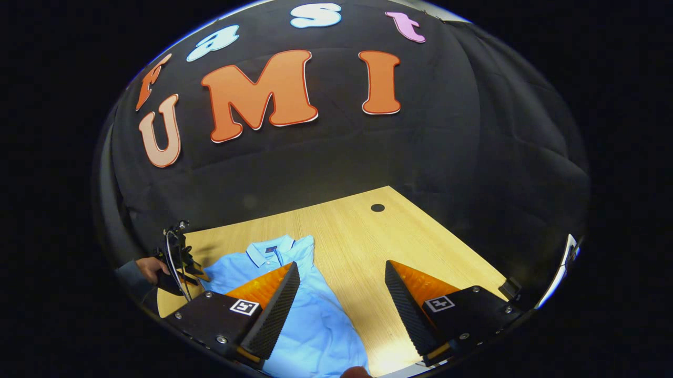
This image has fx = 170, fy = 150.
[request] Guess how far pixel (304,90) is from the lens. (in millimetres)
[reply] 389 mm
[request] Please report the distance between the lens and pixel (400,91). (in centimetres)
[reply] 45.2 cm
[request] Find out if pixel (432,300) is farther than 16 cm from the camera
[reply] nope
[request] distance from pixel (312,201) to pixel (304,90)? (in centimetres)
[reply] 45.8 cm
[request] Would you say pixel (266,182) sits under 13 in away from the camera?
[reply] nope
